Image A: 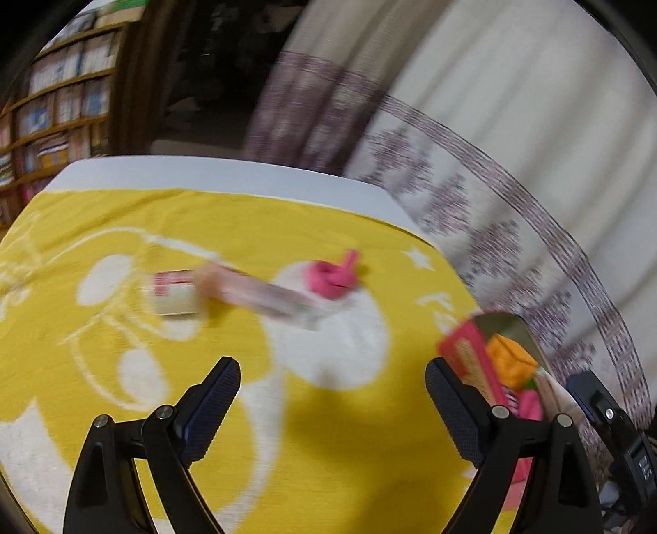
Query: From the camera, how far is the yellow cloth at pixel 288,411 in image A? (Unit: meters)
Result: 0.175 meters.
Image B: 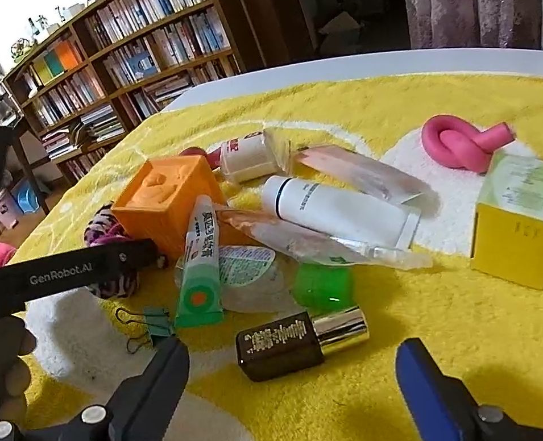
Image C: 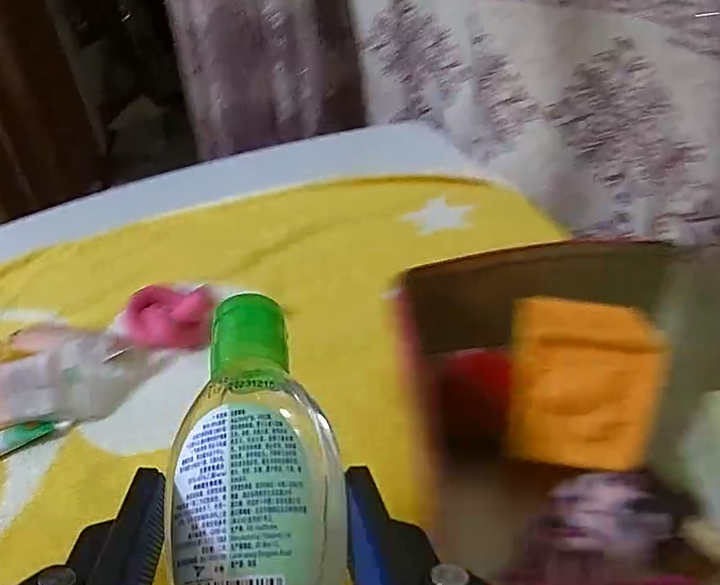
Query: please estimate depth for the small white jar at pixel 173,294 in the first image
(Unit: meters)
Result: 0.168 meters.
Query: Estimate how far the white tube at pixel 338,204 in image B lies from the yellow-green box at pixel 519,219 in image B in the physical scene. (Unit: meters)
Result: 0.107 meters.
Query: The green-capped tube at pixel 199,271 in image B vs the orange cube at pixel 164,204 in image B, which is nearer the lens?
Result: The green-capped tube.
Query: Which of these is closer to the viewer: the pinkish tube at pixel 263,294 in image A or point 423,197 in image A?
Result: The pinkish tube at pixel 263,294 in image A.
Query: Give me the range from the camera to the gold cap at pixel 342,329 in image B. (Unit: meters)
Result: 0.143 meters.
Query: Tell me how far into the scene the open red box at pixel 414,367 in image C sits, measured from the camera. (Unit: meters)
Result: 0.185 meters.
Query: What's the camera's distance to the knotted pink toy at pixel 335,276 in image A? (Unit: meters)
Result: 0.266 meters.
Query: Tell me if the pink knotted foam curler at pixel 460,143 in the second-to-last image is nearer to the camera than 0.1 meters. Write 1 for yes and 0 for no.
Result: 0
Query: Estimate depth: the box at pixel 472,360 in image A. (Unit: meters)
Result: 0.233 meters.
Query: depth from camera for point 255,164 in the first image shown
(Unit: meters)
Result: 0.452 meters.
